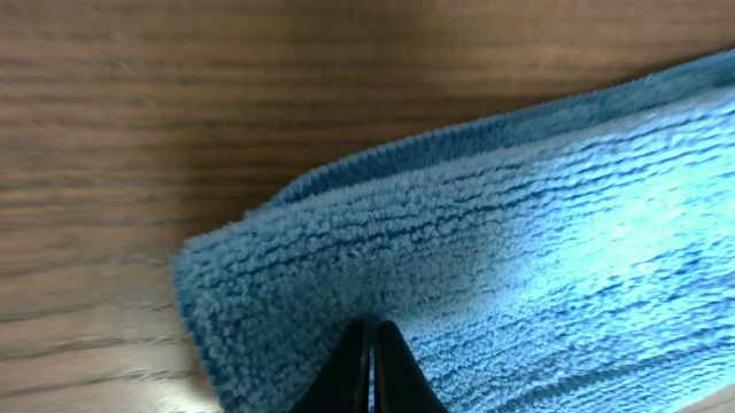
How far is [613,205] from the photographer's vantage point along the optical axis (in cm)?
11.2

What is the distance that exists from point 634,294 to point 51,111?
17.6cm

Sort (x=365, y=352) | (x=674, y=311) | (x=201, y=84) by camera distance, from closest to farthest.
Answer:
(x=365, y=352), (x=201, y=84), (x=674, y=311)

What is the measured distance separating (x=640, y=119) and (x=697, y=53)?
2.12 inches

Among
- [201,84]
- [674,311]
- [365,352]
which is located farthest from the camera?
[674,311]

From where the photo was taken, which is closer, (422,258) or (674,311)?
(422,258)

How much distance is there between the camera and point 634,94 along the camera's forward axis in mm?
125

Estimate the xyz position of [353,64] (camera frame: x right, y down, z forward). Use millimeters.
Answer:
(-5, -42, 109)

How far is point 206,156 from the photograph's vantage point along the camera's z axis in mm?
101

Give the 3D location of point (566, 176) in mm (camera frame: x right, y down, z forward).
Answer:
(57, -9, 107)

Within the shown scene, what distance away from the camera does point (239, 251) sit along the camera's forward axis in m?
0.090

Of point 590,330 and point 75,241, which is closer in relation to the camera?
point 75,241

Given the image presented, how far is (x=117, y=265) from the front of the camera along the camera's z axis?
9.8 cm

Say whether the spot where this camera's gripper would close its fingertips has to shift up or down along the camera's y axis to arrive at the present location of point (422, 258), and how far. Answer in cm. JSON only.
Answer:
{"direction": "up", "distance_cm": 2.0}

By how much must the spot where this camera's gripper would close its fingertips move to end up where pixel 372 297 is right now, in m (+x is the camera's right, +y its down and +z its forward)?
(0.002, -0.010, 0.005)

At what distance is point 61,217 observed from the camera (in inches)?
3.71

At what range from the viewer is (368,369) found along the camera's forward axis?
0.250 feet

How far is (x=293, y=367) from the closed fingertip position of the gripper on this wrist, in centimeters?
2.1

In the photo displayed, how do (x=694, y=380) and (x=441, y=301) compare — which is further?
(x=694, y=380)

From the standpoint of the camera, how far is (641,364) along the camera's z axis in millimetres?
123

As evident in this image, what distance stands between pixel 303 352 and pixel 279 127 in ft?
0.203

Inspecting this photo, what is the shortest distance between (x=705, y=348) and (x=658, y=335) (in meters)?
0.020

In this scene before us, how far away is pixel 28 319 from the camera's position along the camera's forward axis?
9.4 centimetres

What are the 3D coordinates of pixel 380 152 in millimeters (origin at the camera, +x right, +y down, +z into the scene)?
(3, -15, 100)

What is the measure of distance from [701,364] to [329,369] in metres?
0.138

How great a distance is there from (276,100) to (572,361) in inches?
4.77

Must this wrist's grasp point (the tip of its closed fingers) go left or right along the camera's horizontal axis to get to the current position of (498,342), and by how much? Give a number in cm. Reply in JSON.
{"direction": "right", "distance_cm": 4.0}
